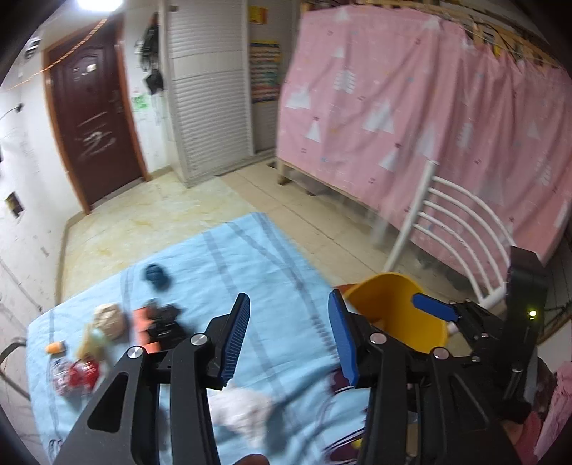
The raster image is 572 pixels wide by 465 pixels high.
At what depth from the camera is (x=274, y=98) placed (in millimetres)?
1910

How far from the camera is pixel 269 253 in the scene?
0.329 meters

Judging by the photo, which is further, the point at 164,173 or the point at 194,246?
the point at 164,173

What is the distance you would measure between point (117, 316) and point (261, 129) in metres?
2.245

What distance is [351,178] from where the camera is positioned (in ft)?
4.246

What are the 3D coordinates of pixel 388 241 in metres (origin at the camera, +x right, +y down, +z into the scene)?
(0.628, -0.012, 1.276)

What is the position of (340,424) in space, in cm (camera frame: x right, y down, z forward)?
(5.5, 18.6, 16.5)

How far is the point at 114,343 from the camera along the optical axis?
0.682 ft

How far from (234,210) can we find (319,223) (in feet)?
2.120

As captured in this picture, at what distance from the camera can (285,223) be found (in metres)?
1.535

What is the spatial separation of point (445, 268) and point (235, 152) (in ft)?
6.704

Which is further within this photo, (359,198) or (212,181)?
(212,181)

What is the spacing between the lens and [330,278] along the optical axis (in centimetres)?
120.5

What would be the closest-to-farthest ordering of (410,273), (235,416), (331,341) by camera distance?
(235,416) → (331,341) → (410,273)

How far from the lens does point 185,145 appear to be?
161.1 cm

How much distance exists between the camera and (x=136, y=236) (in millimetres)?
1420

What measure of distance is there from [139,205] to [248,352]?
206.1cm
